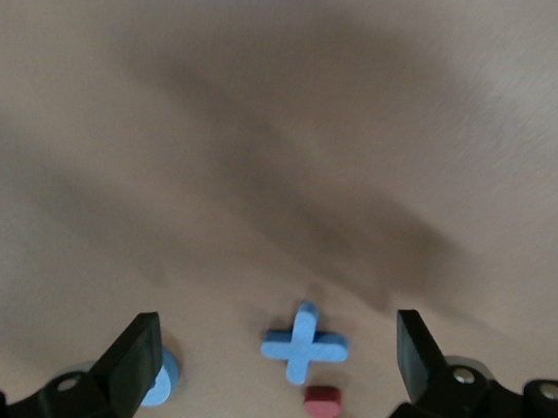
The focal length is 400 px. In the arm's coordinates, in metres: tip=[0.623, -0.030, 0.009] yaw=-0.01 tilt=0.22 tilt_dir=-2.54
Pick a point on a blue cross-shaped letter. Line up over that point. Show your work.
Blue cross-shaped letter: at (305, 343)
Going straight down, the gripper lands at: (287, 298)
Error right in the picture ~ 0.009 m
Error up in the picture ~ -0.018 m
Picture right, in the arm's axes = (cos(yaw), sin(yaw)) = (cos(-0.01), sin(-0.01)) = (1.000, -0.010)
Picture up, in the arm's axes = (-sin(yaw), cos(yaw)) = (0.010, 1.000)
Move = error right * picture right + error up * picture up = 0.009 * (1.000, -0.010) + (-0.018) * (0.010, 1.000) = (0.009, -0.018) m
Goal = tip + move = (0.623, -0.030) + (0.009, -0.018) = (0.632, -0.048) m
Length of the move = sqrt(0.009**2 + (-0.018)**2) = 0.02012 m
Lined up already (within 0.02 m)? 0.02012 >= 0.02, so no
